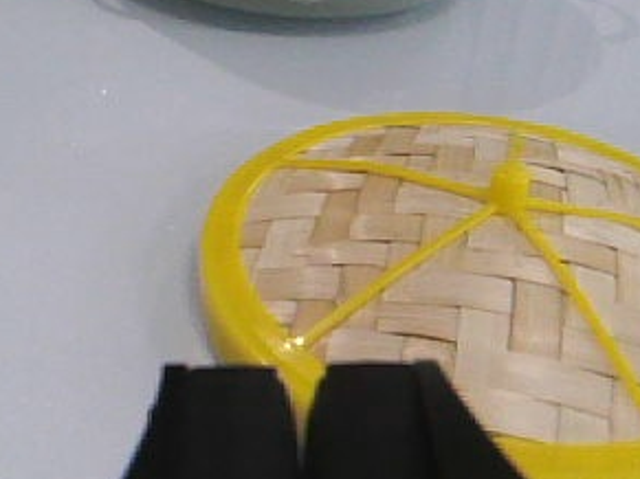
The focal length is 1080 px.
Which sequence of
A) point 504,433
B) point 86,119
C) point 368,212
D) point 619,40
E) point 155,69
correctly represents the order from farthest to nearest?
point 619,40 → point 155,69 → point 86,119 → point 368,212 → point 504,433

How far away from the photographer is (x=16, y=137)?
48.1 cm

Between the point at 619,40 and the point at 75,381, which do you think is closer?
the point at 75,381

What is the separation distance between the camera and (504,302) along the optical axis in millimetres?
360

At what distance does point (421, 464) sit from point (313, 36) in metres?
0.521

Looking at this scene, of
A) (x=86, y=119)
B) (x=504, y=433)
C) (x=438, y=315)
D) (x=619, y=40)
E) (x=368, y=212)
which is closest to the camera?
(x=504, y=433)

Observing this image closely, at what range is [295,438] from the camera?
10.4 cm

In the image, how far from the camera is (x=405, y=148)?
446 millimetres

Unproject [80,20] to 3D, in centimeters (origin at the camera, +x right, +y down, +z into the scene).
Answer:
(-13.3, -12.1, 58.8)

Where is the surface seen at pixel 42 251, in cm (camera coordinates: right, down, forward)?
(-10.6, 0.5, 41.3)

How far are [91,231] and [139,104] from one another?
110 mm

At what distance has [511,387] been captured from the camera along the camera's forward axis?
13.29 inches

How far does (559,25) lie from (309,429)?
58.3 centimetres

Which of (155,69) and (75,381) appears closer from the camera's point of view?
(75,381)

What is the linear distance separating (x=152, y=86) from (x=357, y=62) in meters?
0.115

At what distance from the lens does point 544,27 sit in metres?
0.645

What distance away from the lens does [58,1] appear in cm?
60.8

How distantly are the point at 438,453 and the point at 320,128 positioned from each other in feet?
1.260

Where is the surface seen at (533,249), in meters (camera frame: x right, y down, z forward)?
(0.074, 0.003, 0.380)

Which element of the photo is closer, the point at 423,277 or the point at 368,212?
the point at 423,277

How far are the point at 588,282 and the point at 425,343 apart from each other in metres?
0.065

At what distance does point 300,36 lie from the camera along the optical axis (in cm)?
60.1

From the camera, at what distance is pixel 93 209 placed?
1.443 ft
